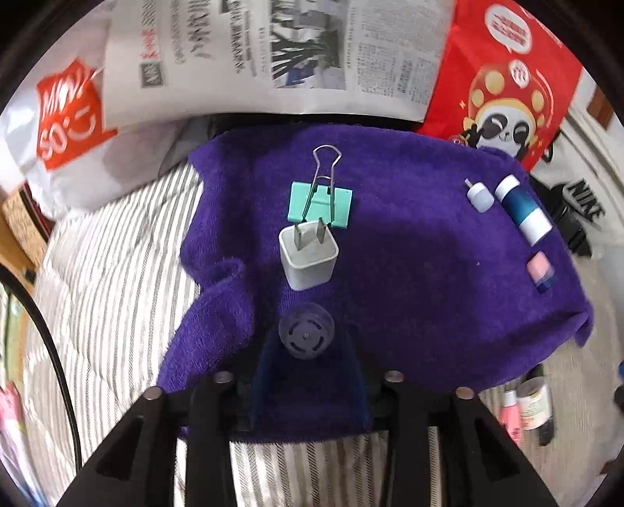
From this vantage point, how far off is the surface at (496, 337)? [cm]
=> Roughly 13.0 cm from the viewpoint.
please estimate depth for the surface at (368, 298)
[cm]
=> Maybe 14.0 cm.
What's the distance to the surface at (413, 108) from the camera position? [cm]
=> About 17.5 cm.
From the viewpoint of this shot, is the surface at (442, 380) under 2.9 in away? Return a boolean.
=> False
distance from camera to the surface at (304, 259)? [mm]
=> About 118 mm from the camera.
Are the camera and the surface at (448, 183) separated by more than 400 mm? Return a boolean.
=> False
